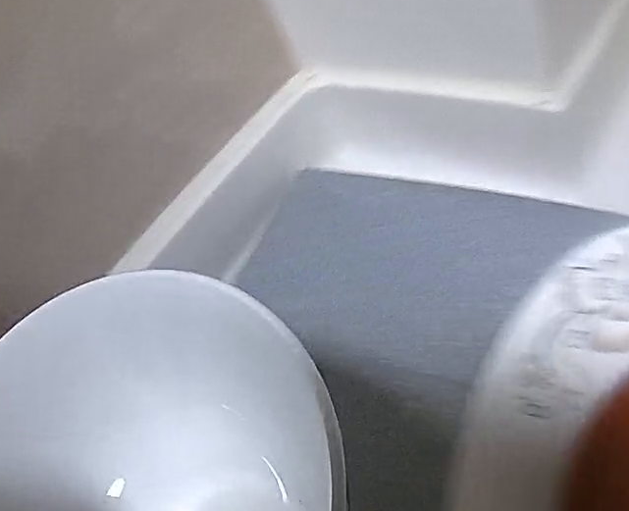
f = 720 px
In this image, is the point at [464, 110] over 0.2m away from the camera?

yes

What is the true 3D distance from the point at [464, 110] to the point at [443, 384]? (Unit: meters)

approximately 0.144m

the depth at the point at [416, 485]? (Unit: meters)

approximately 0.267m

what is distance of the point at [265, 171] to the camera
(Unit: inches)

approximately 15.3in

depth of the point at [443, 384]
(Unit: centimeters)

approximately 29.5cm

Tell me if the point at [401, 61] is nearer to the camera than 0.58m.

yes

